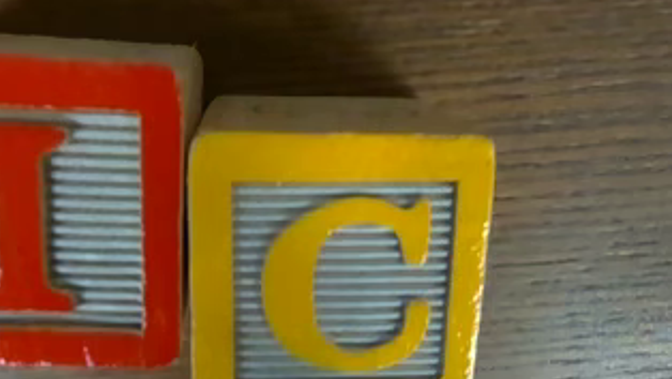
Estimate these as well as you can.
- the spot at pixel 334,247 distance to camera: 69 mm
- the spot at pixel 285,18 distance to camera: 92 mm
- the spot at pixel 189,238 distance to camera: 68 mm
- the spot at pixel 469,326 distance to camera: 73 mm
- the spot at pixel 28,52 distance to camera: 63 mm
- the spot at pixel 215,168 distance to camera: 66 mm
- the spot at pixel 334,247–the spot at pixel 189,238 distance: 14 mm
- est. distance the spot at pixel 285,18 to the spot at pixel 28,52: 38 mm
